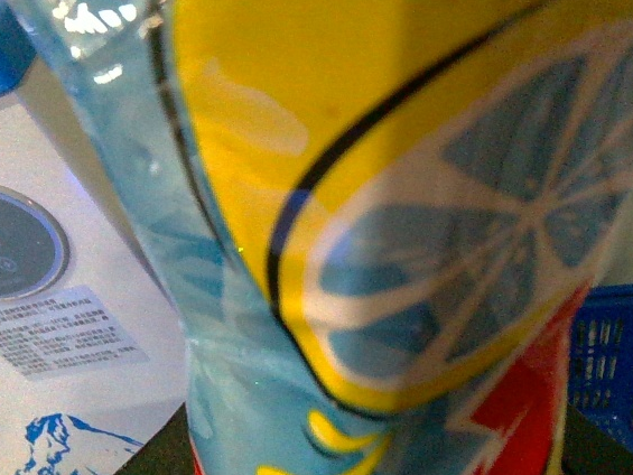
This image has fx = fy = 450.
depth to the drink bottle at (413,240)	5.9 cm.
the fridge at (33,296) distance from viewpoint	26.8 cm.
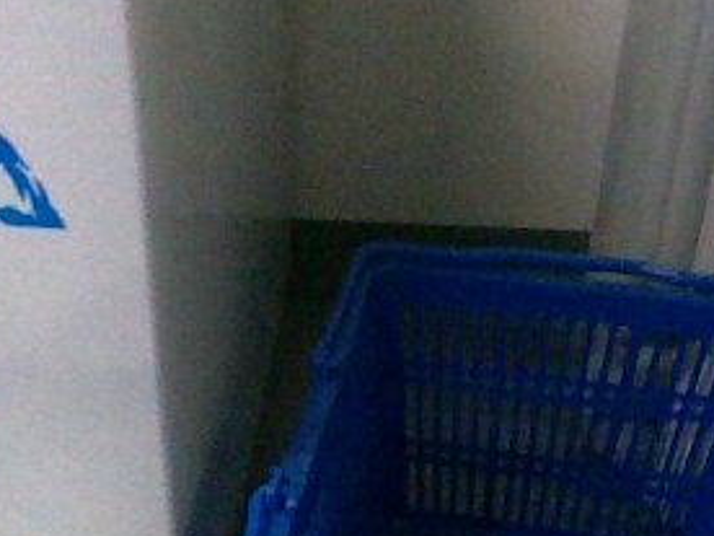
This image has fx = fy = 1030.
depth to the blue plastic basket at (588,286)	72.4 cm.
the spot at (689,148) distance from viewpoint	87.7 cm.
